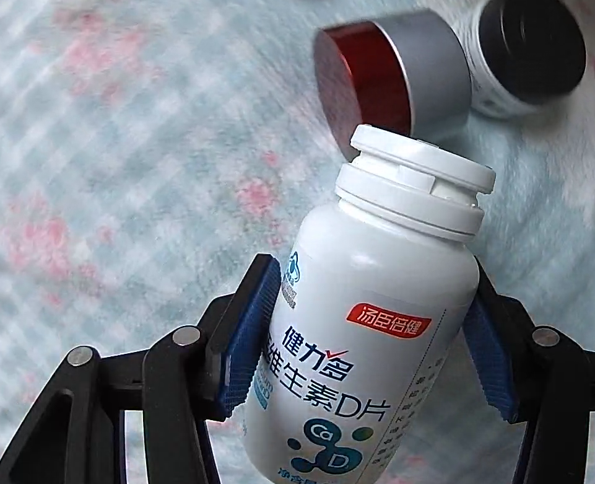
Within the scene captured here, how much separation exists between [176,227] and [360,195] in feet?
0.317

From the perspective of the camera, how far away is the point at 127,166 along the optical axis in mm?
148

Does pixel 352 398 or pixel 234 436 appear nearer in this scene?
pixel 352 398

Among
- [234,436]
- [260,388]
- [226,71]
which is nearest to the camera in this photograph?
[260,388]

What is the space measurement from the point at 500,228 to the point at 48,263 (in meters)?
0.217

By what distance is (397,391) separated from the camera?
0.284 feet

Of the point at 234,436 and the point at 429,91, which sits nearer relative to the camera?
the point at 429,91

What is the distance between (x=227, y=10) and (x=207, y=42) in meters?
0.017

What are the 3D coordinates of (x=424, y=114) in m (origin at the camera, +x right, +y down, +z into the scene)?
(0.041, -0.041, 0.115)

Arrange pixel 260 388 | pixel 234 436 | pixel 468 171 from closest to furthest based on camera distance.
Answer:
pixel 468 171
pixel 260 388
pixel 234 436

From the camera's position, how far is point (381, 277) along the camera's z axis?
0.078 m

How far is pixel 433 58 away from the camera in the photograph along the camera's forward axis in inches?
4.35

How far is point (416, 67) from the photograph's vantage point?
110 mm

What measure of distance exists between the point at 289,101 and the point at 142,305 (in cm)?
11.0

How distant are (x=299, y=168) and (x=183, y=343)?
95 millimetres

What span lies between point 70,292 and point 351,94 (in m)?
0.150

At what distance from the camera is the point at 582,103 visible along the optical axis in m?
0.161

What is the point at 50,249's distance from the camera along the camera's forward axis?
0.494ft

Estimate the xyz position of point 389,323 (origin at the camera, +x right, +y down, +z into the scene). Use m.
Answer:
(0.019, 0.018, 0.080)

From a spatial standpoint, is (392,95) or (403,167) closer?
(403,167)

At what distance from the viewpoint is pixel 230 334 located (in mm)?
85

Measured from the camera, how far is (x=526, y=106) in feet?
0.400

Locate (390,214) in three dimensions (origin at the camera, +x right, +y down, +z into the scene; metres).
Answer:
(0.020, -0.006, 0.081)
